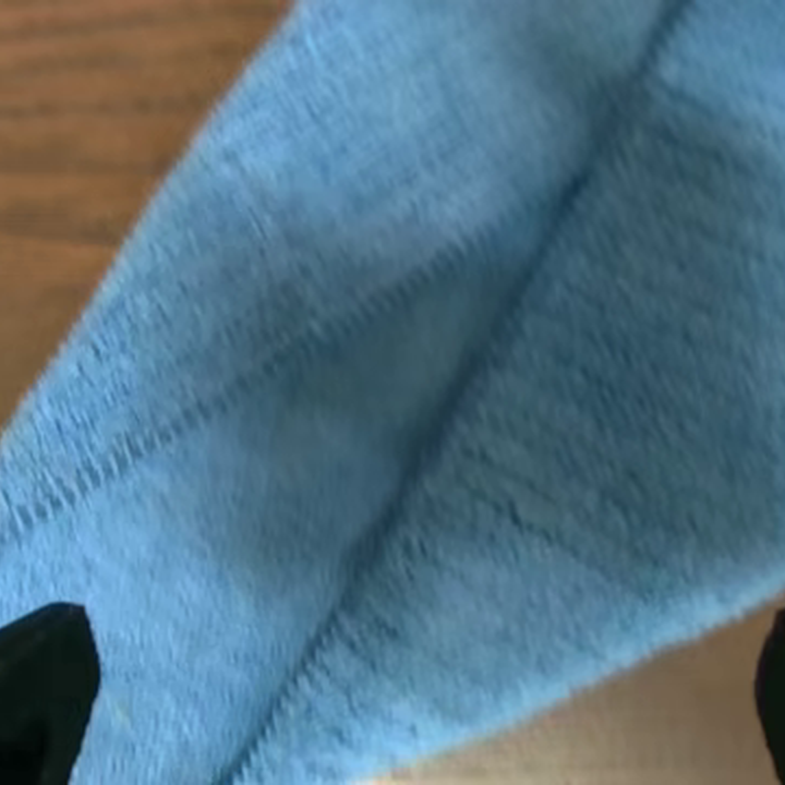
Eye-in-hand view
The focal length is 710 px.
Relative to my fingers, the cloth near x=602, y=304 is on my right.
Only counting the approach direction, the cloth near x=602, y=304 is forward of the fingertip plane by 0.069 metres.
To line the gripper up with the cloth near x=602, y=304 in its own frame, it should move 0.038 metres to the right and 0.024 metres up.
